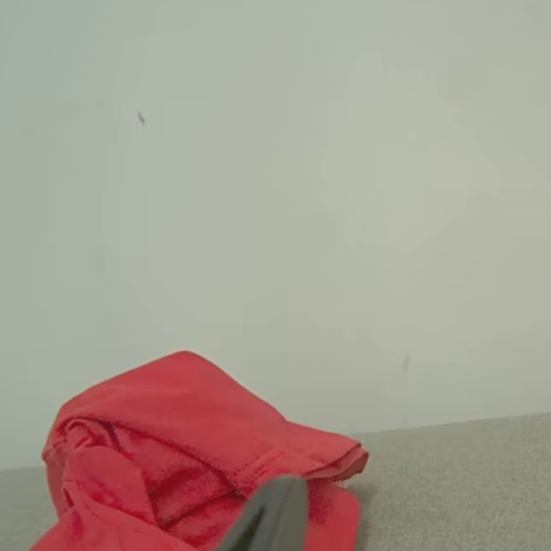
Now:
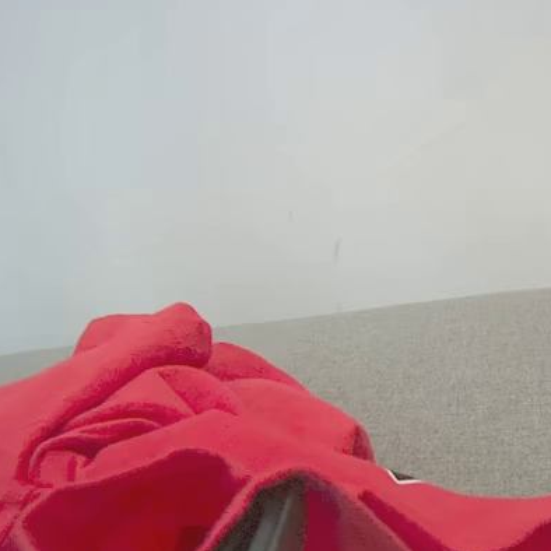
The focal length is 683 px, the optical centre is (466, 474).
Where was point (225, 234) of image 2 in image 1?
[305, 350]
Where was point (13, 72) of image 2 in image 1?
[121, 204]
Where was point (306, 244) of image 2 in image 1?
[380, 360]
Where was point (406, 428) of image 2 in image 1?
out of view
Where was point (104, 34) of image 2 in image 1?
[208, 174]
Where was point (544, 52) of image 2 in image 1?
out of view
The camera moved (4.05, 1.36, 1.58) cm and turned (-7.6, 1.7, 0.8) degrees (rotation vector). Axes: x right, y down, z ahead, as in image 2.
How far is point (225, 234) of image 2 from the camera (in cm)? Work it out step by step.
In image 1: (305, 350)
Lens distortion: small
Without the rotation = (305, 350) rotated by (7.6, -1.7, -0.8) degrees = (275, 255)
Disparity in x = 275 - 225 = 50 px
Pixels from centre = 275 - 466 = -191 px
Depth = (focal length * move right - pixels from centre * move ahead) / disparity = (683 * 4.05 - (-191) * 1.58) / 50 = (2766.15 - (-301.78)) / 50 = 3067.93 / 50 = 61.4 cm
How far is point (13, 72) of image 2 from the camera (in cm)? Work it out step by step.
In image 1: (121, 204)
Lens distortion: too large to triangulate
Estimated depth ≈ 54.4 cm
